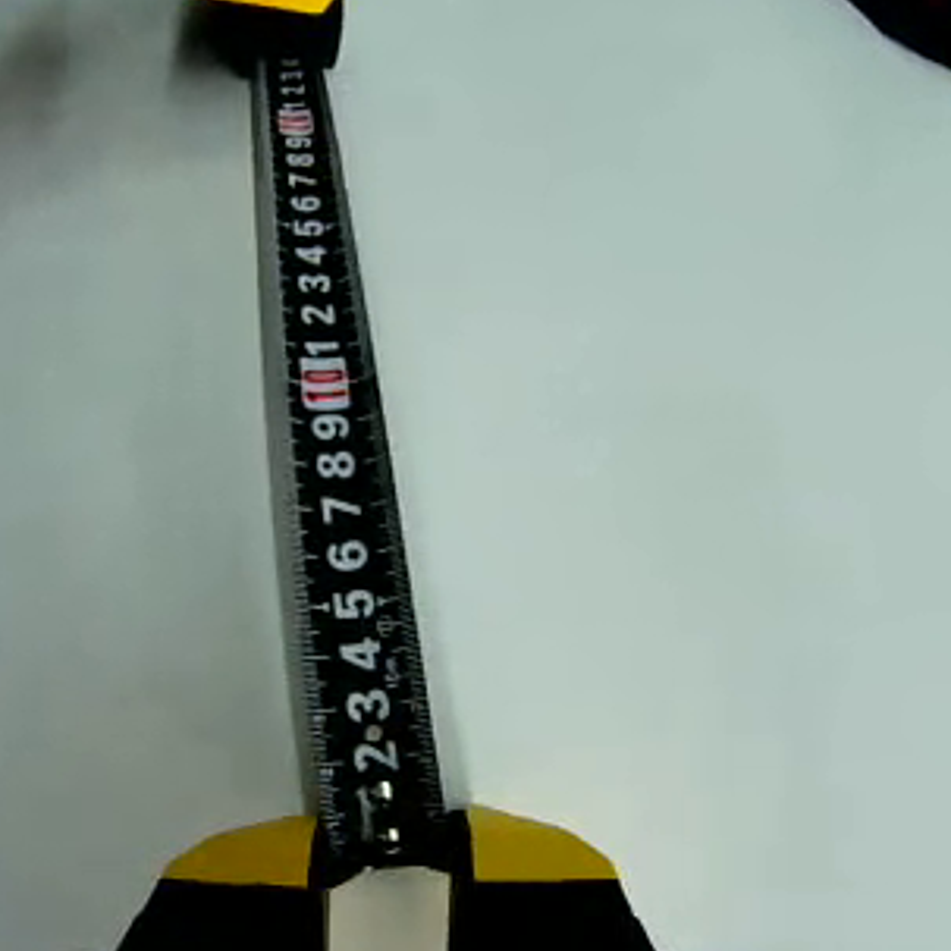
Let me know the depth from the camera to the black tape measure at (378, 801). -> 106 mm.
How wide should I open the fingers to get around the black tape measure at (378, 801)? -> 21 mm.
